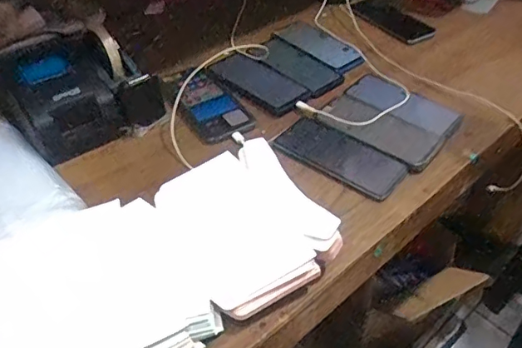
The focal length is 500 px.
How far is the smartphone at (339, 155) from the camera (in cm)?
65.2
